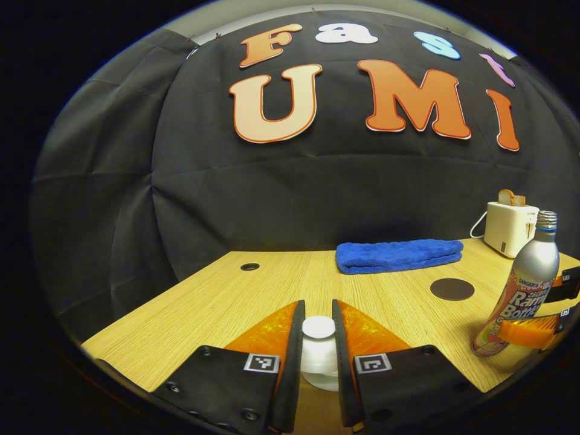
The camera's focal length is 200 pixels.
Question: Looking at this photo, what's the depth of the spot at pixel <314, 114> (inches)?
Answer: Around 19.7 in.

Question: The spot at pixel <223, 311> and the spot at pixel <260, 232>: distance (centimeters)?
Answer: ~36.3 cm

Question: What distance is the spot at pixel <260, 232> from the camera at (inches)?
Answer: Roughly 25.3 in.

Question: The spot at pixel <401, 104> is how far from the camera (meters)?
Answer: 0.413 m or so.

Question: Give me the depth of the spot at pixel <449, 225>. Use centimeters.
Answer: Somewhere near 49.0 cm.

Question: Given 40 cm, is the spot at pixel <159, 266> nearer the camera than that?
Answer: no

